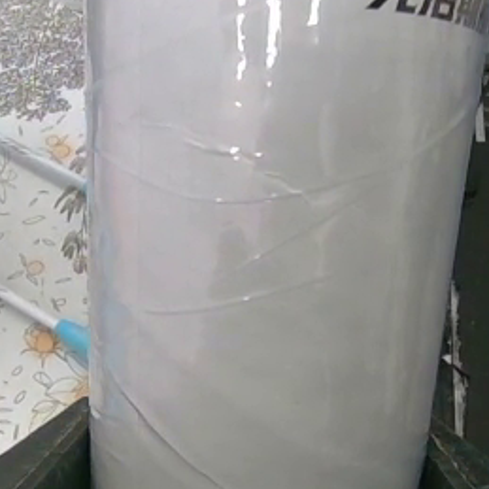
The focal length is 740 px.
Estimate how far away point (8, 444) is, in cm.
36.3
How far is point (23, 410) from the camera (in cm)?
37.3
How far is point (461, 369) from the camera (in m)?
0.40
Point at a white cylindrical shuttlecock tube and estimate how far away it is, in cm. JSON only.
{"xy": [291, 16], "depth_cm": 8.2}
